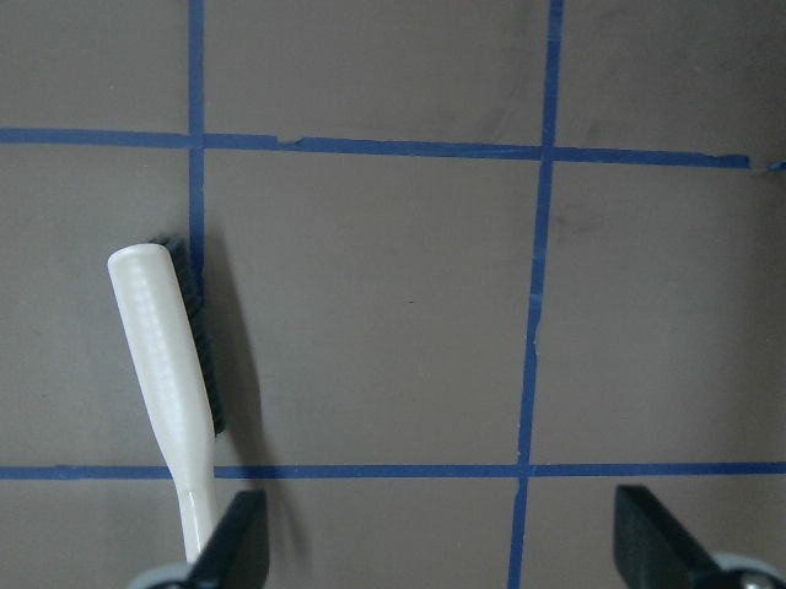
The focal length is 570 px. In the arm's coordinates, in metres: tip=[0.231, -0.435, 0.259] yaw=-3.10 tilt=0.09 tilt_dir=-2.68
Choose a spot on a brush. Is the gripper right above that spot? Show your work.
Brush: at (156, 295)
Where the gripper would land: (386, 351)
Offset right in the picture ≈ -0.142 m
Offset up in the picture ≈ 0.049 m
Picture right, in the arm's axes = (cos(yaw), sin(yaw)) = (cos(-3.10), sin(-3.10)) = (-0.999, -0.042)
Picture up, in the arm's axes = (-sin(yaw), cos(yaw)) = (0.042, -0.999)
Move = offset right × picture right + offset up × picture up = -0.142 × (-0.999, -0.042) + 0.049 × (0.042, -0.999) = (0.144, -0.043) m
Goal = tip + move = (0.231, -0.435) + (0.144, -0.043) = (0.375, -0.478) m
Length of the move = √(0.144² + (-0.043)²) = 0.150 m
Lined up (within 0.02 m)? 0.150 ≥ 0.02, so no
